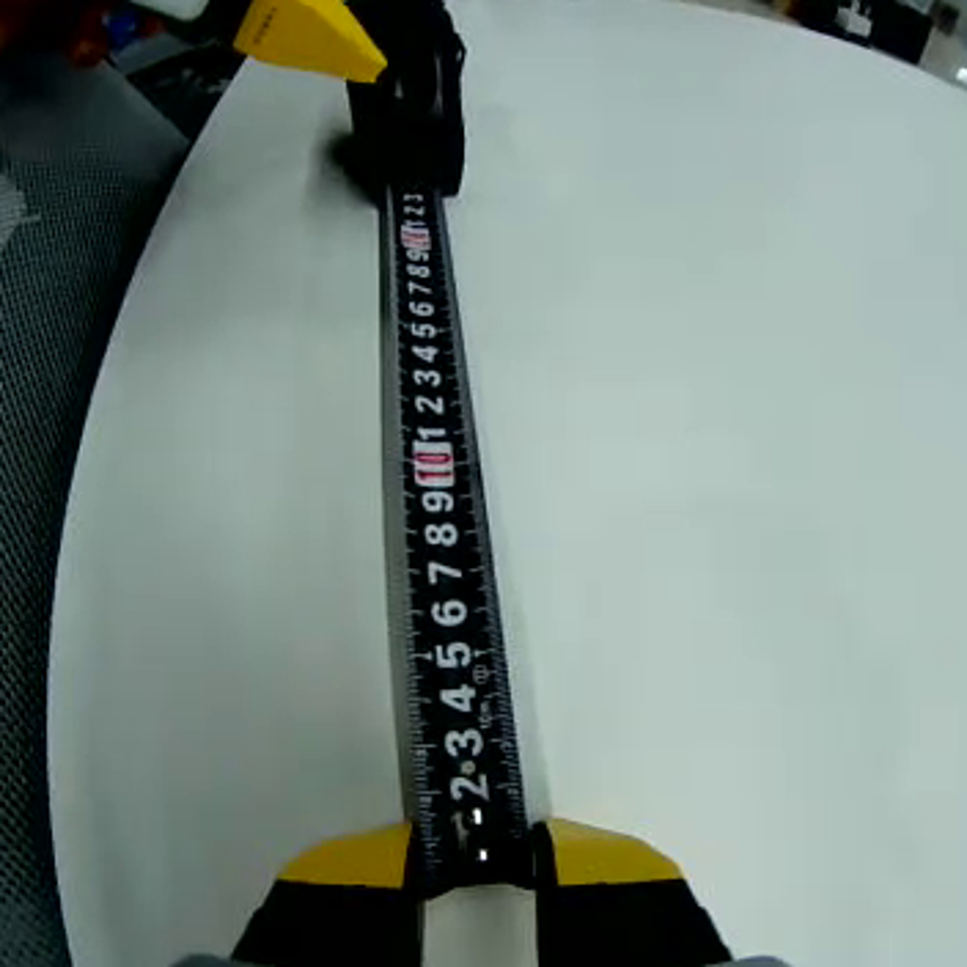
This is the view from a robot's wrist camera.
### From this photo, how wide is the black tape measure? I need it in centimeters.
I'd say 2.3cm.

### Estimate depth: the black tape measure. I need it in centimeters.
About 11.3cm from the camera.

